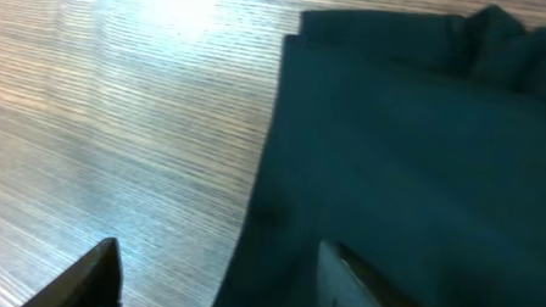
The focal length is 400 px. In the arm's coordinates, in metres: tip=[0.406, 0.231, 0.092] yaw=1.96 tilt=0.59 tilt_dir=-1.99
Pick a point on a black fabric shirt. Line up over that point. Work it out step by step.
Black fabric shirt: at (443, 161)
Going straight down, the gripper lands at: (316, 186)
Error right in the picture ≈ 0.052 m
Error up in the picture ≈ 0.016 m
Picture right, in the arm's axes = (cos(yaw), sin(yaw)) = (cos(1.96), sin(1.96)) = (-0.379, 0.925)
Picture up, in the arm's axes = (-sin(yaw), cos(yaw)) = (-0.925, -0.379)
Move = error right · picture right + error up · picture up = 0.052 · (-0.379, 0.925) + 0.016 · (-0.925, -0.379) = (-0.035, 0.042) m
New position = tip + move = (0.406, 0.231) + (-0.035, 0.042) = (0.371, 0.273) m
Distance to move = √((-0.035)² + 0.042²) = 0.055 m
Already lined up (within 0.02 m)? 0.055 ≥ 0.02, so no
